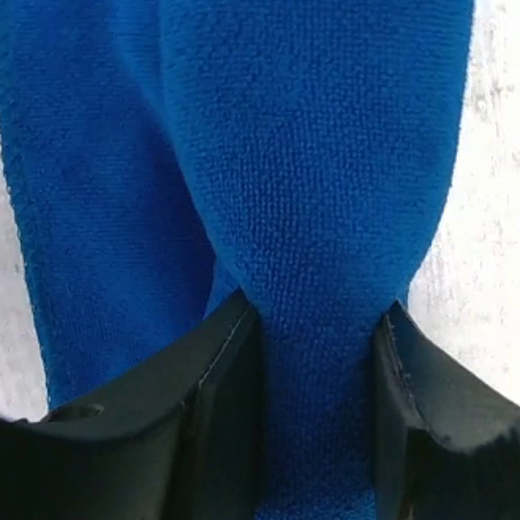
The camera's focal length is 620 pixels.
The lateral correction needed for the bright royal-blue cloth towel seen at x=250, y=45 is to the left.
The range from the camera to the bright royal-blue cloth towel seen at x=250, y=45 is 11.6 centimetres.
